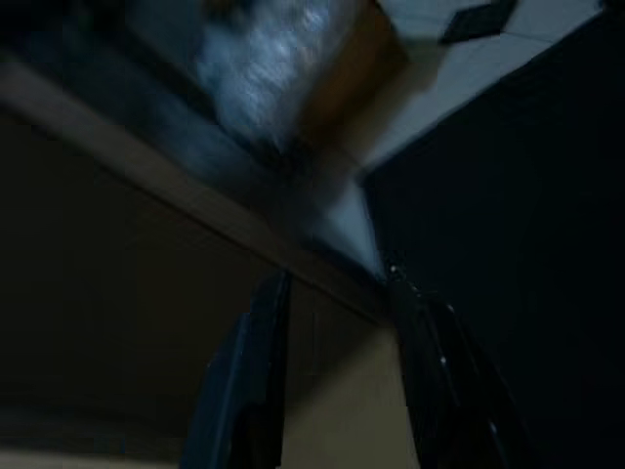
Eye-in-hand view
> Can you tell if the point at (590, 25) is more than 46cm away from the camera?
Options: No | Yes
Yes
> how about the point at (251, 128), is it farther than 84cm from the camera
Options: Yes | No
Yes
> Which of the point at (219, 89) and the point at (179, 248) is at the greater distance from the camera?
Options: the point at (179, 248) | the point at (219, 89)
the point at (219, 89)
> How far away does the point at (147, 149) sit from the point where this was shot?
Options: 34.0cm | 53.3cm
53.3cm
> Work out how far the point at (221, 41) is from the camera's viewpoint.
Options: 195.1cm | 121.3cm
121.3cm
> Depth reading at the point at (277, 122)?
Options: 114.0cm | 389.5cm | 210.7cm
114.0cm
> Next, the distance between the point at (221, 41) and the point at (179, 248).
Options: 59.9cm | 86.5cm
86.5cm
